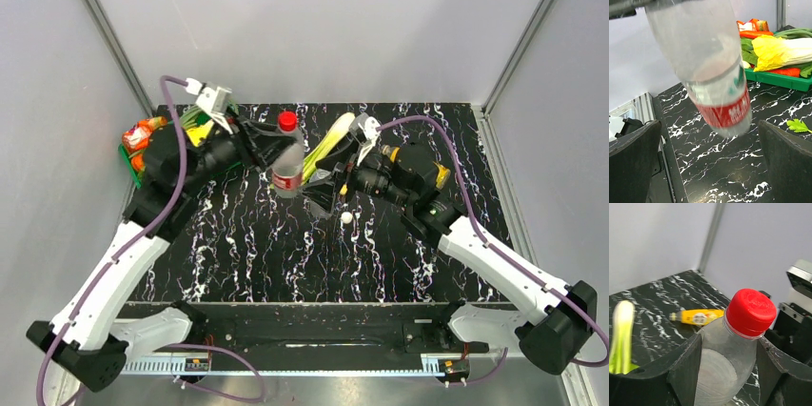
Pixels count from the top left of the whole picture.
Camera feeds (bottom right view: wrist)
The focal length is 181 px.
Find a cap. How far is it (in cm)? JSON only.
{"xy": [751, 312], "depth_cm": 11.3}
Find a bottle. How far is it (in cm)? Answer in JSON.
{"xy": [719, 378], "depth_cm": 14.3}
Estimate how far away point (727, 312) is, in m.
0.127
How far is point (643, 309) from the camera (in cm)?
68.1
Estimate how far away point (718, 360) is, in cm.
14.0
